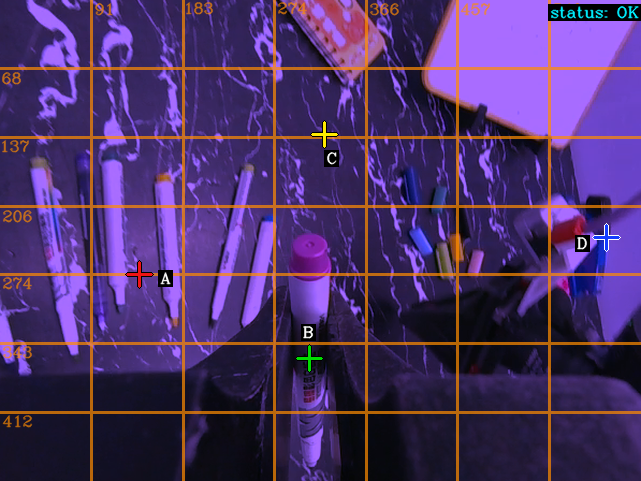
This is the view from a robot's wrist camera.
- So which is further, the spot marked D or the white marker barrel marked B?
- The more distant is the spot marked D.
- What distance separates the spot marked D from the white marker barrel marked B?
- Roughly 64.0 cm in a straight line.
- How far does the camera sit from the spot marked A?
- Estimated at 30.0 cm.
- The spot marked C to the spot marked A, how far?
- They're about 21.4 cm apart.
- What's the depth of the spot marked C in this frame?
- Somewhere near 40.8 cm.
